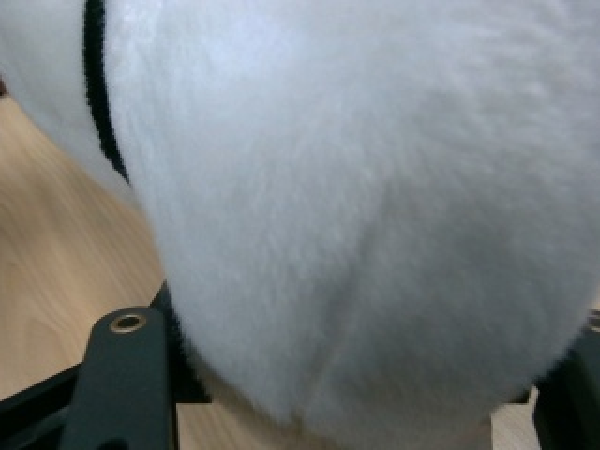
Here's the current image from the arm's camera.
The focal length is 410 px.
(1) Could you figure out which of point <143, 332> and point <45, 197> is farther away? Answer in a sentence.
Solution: Comparing point <143, 332> with point <45, 197>, the object at greater depth is point <45, 197>.
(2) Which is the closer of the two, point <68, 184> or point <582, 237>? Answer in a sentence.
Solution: Of point <68, 184> and point <582, 237>, the camera is closer to point <582, 237>.
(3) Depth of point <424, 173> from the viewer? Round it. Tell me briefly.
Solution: Point <424, 173> lies at roughly 5 cm from the camera.
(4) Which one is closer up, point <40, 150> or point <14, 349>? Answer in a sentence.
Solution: When point <40, 150> and point <14, 349> are compared by distance to the camera, the closer is point <14, 349>.
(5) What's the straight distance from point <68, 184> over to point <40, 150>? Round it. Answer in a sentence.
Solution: The direct distance between point <68, 184> and point <40, 150> works out to 7 cm.
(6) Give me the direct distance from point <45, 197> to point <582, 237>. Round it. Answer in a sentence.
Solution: The real-world distance between point <45, 197> and point <582, 237> is approximately 36 cm.
